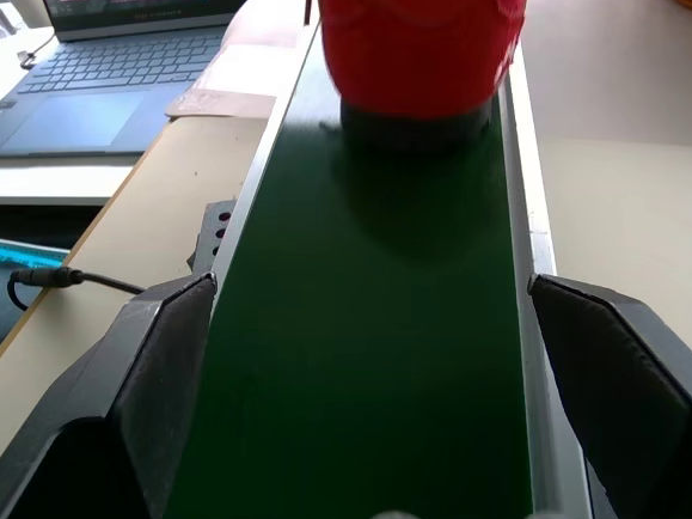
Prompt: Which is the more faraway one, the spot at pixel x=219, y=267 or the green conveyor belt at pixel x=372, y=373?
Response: The spot at pixel x=219, y=267.

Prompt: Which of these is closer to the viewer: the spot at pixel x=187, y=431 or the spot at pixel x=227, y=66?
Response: The spot at pixel x=187, y=431.

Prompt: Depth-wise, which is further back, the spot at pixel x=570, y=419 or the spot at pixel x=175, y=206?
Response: The spot at pixel x=175, y=206.

